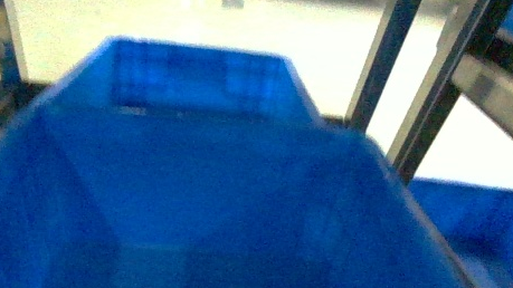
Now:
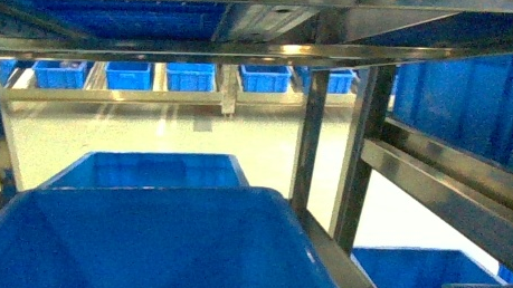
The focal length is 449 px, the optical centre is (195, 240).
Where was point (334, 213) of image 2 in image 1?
[398, 140]
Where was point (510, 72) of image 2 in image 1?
out of view
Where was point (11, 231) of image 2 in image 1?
[13, 174]
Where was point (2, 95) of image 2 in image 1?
out of view
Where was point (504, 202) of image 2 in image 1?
out of view
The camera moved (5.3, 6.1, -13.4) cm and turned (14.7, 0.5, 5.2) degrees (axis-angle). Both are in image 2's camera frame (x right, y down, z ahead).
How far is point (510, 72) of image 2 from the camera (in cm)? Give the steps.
Same point in image 1: out of view, so can't triangulate
Estimated depth ≈ 60.0 cm
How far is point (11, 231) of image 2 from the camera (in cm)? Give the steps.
Same point in image 1: (13, 174)
Lens distortion: small
Corrected for the turn = (13, 174) rotated by (-14.7, -0.5, -5.2) degrees = (8, 307)
Disparity in y = 307 - 231 = 76 px
Pixels from centre = 307 - 240 = 67 px
Depth = (focal length * move down - pixels from centre * move ahead) / disparity = (449 * 6.1 - 67 * (-13.4)) / 76 = (2738.9 - (-897.8)) / 76 = 3636.7 / 76 = 47.9 cm
